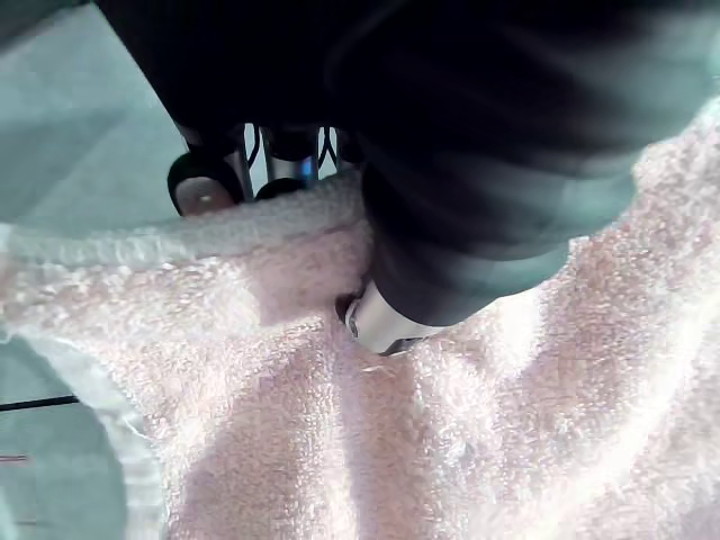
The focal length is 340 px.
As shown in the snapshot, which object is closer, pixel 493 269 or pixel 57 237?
pixel 493 269

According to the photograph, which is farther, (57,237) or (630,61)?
(57,237)

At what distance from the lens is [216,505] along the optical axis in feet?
0.343

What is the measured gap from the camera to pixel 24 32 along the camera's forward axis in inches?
6.49

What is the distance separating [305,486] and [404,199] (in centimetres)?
9.3

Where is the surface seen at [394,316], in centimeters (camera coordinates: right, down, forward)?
(0.6, 0.9, 8.7)

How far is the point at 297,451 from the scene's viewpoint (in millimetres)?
107

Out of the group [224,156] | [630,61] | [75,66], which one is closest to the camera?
[630,61]

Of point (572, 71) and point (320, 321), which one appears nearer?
point (572, 71)

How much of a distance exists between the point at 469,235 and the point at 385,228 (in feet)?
0.059

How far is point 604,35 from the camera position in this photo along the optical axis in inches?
1.51

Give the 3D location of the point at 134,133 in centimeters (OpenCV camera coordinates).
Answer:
(-11.6, -7.3, 16.8)

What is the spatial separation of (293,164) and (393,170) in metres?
0.067

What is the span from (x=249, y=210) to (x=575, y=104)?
3.75 inches

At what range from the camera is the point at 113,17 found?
0.058 m

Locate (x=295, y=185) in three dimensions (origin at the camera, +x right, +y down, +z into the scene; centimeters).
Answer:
(-2.6, -3.4, 12.0)

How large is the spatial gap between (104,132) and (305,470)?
0.604 ft

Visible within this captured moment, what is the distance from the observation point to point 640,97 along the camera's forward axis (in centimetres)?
4.4

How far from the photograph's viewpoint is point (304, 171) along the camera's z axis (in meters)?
0.120

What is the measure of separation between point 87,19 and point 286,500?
228 millimetres

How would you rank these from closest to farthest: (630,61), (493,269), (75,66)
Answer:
(630,61)
(493,269)
(75,66)

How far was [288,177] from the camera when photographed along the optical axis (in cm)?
12.0

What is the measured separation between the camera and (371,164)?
0.070m
